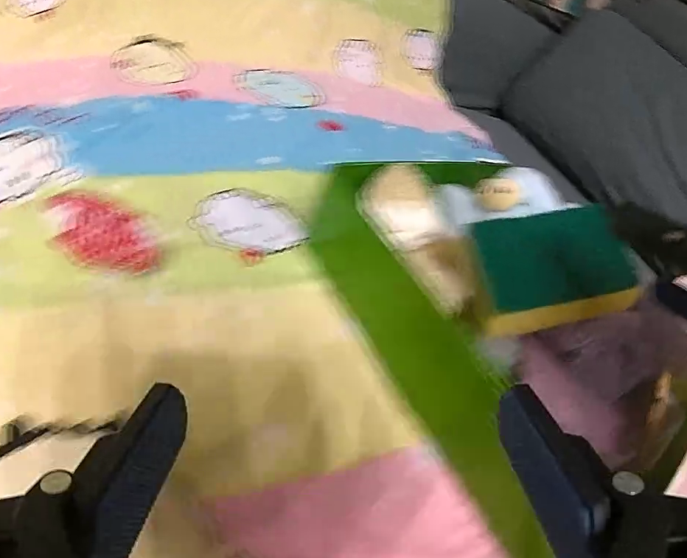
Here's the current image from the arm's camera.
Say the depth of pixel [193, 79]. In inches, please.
Roughly 17.6 inches
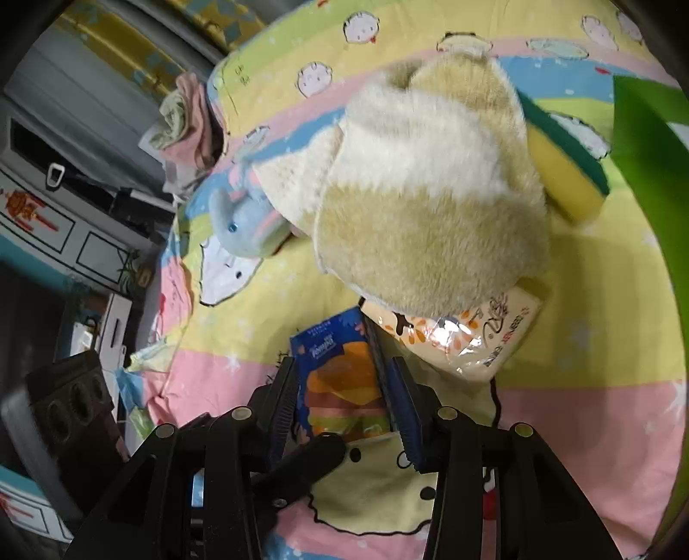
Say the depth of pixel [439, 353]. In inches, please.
Roughly 4.3 inches
